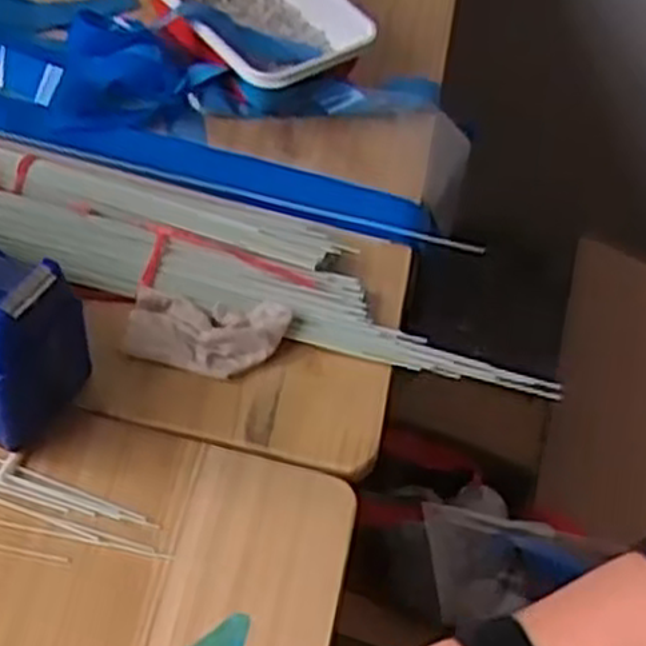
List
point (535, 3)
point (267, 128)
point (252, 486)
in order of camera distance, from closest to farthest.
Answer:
point (252, 486)
point (267, 128)
point (535, 3)

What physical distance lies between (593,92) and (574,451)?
576 mm

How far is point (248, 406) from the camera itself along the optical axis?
54.8 cm

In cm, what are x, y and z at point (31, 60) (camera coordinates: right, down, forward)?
(-20.1, -17.9, 68.1)

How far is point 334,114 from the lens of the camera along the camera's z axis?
0.73 m

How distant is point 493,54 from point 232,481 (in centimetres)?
94.0

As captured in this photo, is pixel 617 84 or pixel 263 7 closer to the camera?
pixel 263 7

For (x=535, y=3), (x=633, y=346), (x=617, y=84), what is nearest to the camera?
(x=633, y=346)

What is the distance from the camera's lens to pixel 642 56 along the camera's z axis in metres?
1.41

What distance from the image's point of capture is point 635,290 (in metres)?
1.00

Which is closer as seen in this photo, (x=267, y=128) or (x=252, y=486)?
(x=252, y=486)

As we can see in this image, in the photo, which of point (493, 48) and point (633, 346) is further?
point (493, 48)

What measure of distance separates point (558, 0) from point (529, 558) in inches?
31.46

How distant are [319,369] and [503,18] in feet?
2.69

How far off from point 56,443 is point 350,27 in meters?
0.41

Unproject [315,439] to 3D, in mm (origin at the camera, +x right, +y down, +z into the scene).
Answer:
(-4, 65, 544)

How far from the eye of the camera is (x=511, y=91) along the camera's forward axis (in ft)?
4.59

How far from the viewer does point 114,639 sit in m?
0.46

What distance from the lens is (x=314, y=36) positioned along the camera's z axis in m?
0.78

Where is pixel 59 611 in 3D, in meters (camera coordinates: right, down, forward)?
(-0.129, 0.141, 0.459)

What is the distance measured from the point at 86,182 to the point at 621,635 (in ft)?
1.44

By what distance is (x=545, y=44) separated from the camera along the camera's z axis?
4.359ft

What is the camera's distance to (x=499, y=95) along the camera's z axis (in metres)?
1.41
